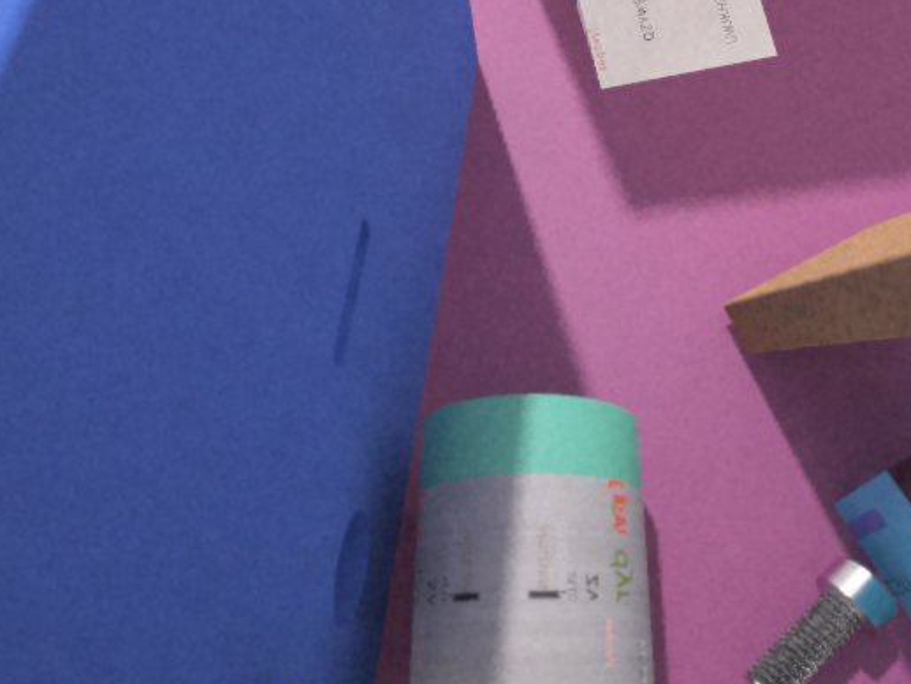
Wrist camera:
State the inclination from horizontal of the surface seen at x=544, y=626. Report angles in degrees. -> 9
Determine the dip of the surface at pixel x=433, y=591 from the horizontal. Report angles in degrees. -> 49
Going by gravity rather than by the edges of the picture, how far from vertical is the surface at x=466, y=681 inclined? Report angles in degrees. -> 63
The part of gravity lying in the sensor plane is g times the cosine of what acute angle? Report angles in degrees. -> 67
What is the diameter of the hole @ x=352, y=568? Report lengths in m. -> 0.021
